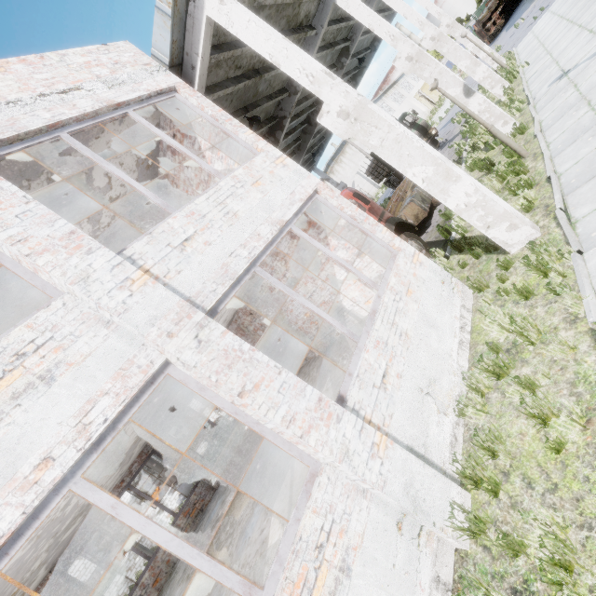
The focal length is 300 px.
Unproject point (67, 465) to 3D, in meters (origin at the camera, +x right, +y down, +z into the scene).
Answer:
(-2.01, 1.46, 2.60)

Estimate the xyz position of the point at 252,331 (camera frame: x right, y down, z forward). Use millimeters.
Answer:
(-1719, 1294, 11344)

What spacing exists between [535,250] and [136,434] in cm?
929

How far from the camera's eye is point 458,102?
8.20 metres

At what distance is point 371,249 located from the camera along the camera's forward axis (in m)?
6.64

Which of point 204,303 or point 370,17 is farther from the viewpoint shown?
point 370,17

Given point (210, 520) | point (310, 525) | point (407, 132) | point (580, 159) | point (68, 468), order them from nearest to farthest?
point (68, 468) < point (310, 525) < point (407, 132) < point (580, 159) < point (210, 520)

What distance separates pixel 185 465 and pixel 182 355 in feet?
34.0

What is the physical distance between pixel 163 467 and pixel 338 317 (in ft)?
85.1

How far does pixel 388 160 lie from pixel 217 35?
506cm

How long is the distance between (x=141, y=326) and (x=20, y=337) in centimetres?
106

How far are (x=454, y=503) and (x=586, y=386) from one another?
6.60 feet

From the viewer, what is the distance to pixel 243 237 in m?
4.71

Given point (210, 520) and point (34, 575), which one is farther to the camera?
point (210, 520)

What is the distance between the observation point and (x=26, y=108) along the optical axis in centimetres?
429

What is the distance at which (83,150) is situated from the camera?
446 centimetres

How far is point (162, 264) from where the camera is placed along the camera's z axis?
12.8ft

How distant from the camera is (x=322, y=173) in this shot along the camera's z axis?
28.1 metres

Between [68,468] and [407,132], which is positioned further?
[407,132]

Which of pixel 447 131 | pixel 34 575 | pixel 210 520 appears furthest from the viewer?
pixel 447 131

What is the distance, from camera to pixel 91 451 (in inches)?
110

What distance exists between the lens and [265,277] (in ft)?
15.2

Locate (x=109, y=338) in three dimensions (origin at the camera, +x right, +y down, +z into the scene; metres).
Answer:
(-2.04, 0.44, 3.23)
